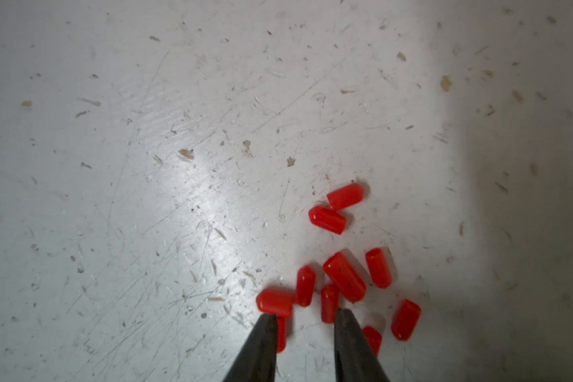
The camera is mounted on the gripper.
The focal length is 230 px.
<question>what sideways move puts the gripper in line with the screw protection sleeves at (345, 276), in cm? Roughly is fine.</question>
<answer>2 cm to the right.</answer>
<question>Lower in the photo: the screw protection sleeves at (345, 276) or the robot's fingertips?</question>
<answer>The robot's fingertips.</answer>
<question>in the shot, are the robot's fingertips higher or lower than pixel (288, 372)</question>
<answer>Higher.</answer>
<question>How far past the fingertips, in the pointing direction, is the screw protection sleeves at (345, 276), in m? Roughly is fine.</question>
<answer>0.02 m.</answer>
